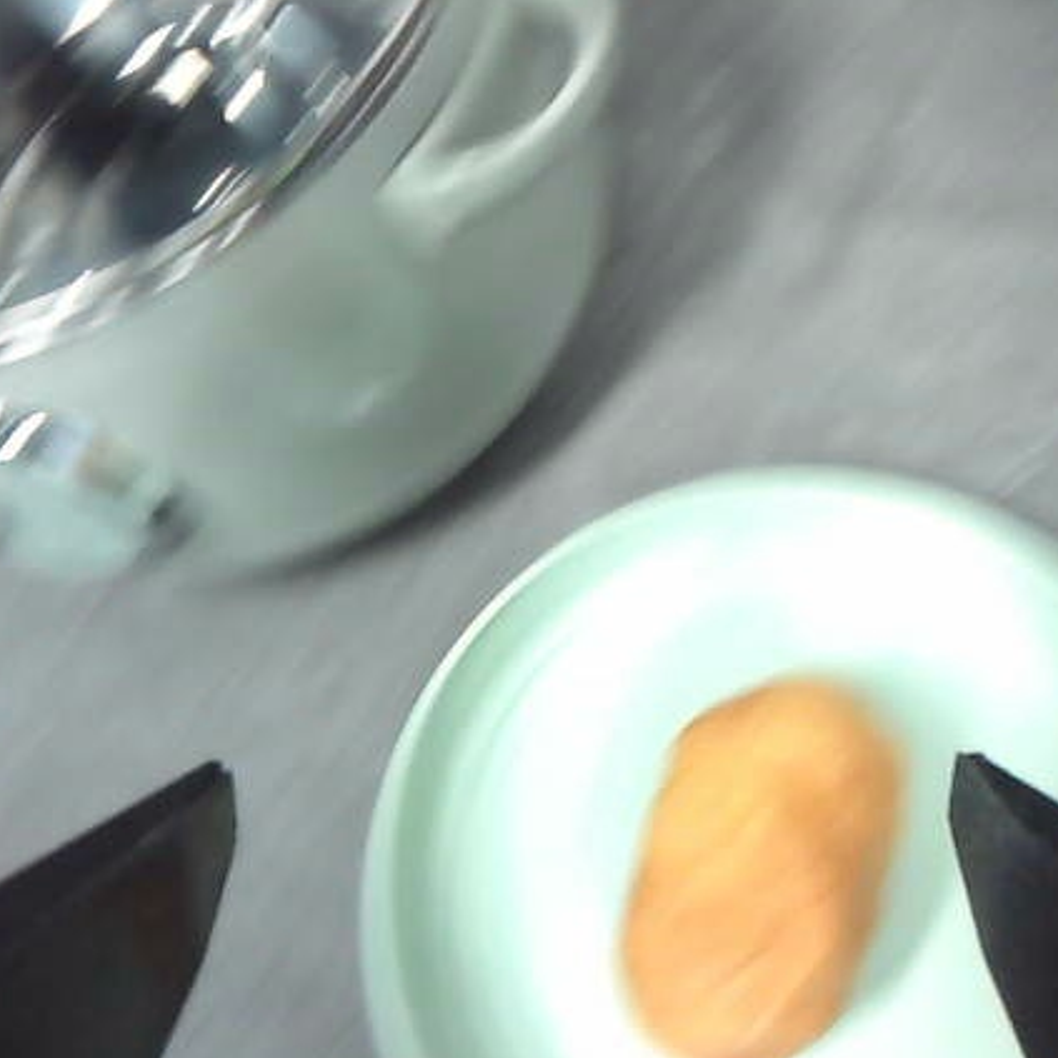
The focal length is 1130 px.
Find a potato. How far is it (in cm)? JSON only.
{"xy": [754, 904], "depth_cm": 23.0}
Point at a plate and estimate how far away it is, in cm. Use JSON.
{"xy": [986, 641], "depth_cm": 28.8}
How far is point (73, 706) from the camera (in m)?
0.362
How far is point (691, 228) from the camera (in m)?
0.378
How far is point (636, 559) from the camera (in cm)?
31.3
